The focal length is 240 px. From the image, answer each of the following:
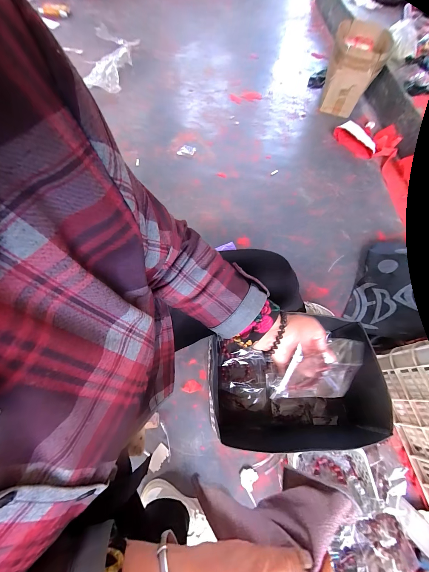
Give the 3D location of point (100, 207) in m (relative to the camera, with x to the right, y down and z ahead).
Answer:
(-0.073, -0.050, 0.151)

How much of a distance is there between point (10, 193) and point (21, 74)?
54mm

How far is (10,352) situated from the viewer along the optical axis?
4.96 inches

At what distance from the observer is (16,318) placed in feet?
0.42

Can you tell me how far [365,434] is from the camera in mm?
585

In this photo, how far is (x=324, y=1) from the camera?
58.83 inches

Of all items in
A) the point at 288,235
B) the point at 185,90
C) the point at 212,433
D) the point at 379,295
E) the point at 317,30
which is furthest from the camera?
the point at 317,30

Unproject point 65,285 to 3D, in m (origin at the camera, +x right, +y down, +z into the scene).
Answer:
(-0.096, 0.000, 0.153)

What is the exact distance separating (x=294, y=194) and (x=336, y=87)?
61.9 centimetres

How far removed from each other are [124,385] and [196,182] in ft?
3.36

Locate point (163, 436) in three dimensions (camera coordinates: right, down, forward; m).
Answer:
(-0.143, 0.425, 0.669)

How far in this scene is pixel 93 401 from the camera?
0.613 ft

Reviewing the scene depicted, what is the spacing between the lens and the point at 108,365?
0.635 feet

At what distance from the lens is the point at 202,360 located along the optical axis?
2.504 ft

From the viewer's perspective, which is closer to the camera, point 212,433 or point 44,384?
point 44,384

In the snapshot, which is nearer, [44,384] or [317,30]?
[44,384]

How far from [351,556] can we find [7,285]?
782 millimetres

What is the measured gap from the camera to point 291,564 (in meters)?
0.20

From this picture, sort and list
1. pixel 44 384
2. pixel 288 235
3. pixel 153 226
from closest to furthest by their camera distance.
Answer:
pixel 44 384, pixel 153 226, pixel 288 235

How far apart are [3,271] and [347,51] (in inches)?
60.28

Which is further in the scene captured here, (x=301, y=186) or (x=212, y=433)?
(x=301, y=186)

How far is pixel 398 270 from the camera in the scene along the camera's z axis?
0.81m

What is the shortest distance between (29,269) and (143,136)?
138.4 centimetres
